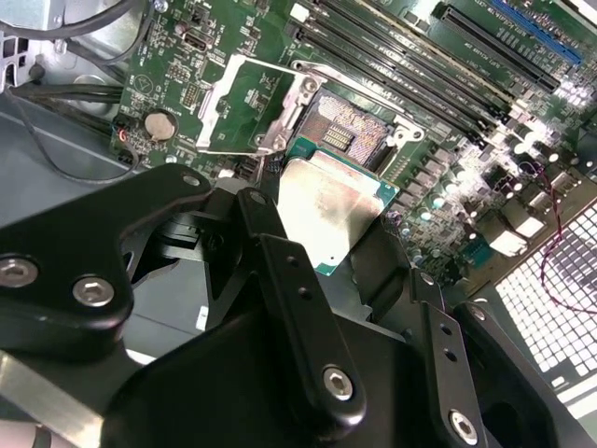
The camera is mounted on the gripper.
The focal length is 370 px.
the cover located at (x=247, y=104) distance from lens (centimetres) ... 25
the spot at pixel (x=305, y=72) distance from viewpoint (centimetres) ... 23
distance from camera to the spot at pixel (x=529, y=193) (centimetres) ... 27
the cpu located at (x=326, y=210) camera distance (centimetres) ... 15
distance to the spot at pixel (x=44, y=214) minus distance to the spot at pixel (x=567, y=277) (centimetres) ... -17
